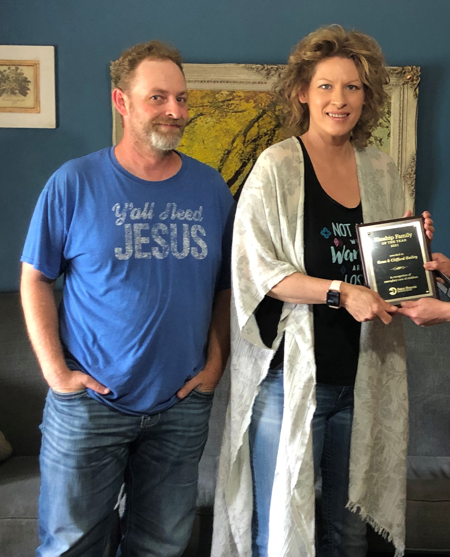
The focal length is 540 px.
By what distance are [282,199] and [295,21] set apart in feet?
4.67

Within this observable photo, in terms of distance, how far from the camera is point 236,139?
2.43 metres

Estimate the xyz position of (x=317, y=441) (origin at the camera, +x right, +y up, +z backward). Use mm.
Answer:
(238, -420, -1397)

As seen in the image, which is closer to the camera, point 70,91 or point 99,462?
point 99,462

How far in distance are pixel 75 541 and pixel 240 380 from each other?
1.88 ft

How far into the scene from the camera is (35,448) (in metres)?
2.19

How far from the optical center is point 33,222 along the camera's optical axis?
1.38 meters

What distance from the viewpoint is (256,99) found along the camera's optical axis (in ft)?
7.91

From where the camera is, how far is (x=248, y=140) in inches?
95.7

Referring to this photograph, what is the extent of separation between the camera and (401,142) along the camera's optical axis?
7.94ft

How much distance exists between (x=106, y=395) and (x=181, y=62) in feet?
3.71

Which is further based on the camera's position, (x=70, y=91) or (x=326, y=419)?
(x=70, y=91)

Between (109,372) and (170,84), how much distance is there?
76cm

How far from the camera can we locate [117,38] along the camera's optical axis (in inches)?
94.4

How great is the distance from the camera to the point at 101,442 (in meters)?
1.34

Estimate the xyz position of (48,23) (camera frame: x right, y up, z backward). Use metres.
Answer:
(-0.78, 1.12, -2.38)

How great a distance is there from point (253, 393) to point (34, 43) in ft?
6.24

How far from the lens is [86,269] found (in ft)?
4.45

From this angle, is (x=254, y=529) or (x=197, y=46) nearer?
(x=254, y=529)

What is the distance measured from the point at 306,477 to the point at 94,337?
2.07 feet

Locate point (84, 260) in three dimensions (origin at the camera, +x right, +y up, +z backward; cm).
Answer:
(-35, 4, -136)
